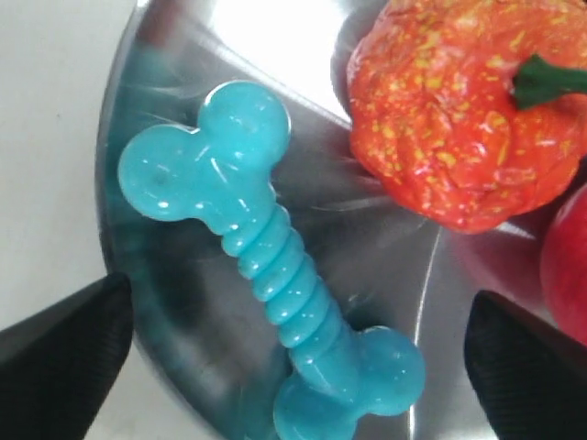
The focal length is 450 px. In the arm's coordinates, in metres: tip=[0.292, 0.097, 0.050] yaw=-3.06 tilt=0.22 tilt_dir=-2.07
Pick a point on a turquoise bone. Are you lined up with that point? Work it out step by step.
Turquoise bone: pixel (276, 261)
Going straight down, the gripper lands at: (283, 283)
Offset right in the picture: about -0.002 m
Offset up in the picture: about 0.007 m
Picture right, in the arm's axes = (cos(yaw), sin(yaw)) = (cos(-3.06), sin(-3.06)) = (-0.997, -0.082)
Picture up, in the arm's axes = (-sin(yaw), cos(yaw)) = (0.082, -0.997)
Move = offset right * picture right + offset up * picture up = -0.002 * (-0.997, -0.082) + 0.007 * (0.082, -0.997) = (0.003, -0.007) m
New position = tip + move = (0.292, 0.097) + (0.003, -0.007) = (0.295, 0.090) m
Distance to move = sqrt(0.003^2 + (-0.007)^2) = 0.008 m
Lined up (within 0.02 m)? 0.008 < 0.02, so yes
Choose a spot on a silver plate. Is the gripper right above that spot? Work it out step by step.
Silver plate: pixel (394, 266)
Going straight down, the gripper lands at: (283, 283)
Offset right in the picture: about 0.048 m
Offset up in the picture: about -0.003 m
Picture right, in the arm's axes = (cos(yaw), sin(yaw)) = (cos(-3.06), sin(-3.06)) = (-0.997, -0.082)
Picture up, in the arm's axes = (-sin(yaw), cos(yaw)) = (0.082, -0.997)
Move = offset right * picture right + offset up * picture up = 0.048 * (-0.997, -0.082) + (-0.003) * (0.082, -0.997) = (-0.048, -0.001) m
New position = tip + move = (0.292, 0.097) + (-0.048, -0.001) = (0.244, 0.096) m
Distance to move = sqrt((-0.048)^2 + (-0.001)^2) = 0.048 m
Lined up (within 0.02 m)? 0.048 >= 0.02, so no
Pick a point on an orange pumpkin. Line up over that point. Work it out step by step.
Orange pumpkin: pixel (459, 120)
Going straight down, the gripper lands at: (283, 283)
Offset right in the picture: about 0.044 m
Offset up in the picture: about 0.056 m
Picture right, in the arm's axes = (cos(yaw), sin(yaw)) = (cos(-3.06), sin(-3.06)) = (-0.997, -0.082)
Picture up, in the arm's axes = (-sin(yaw), cos(yaw)) = (0.082, -0.997)
Move = offset right * picture right + offset up * picture up = 0.044 * (-0.997, -0.082) + 0.056 * (0.082, -0.997) = (-0.039, -0.059) m
New position = tip + move = (0.292, 0.097) + (-0.039, -0.059) = (0.253, 0.038) m
Distance to move = sqrt((-0.039)^2 + (-0.059)^2) = 0.071 m
Lined up already (within 0.02 m)? 0.071 >= 0.02, so no
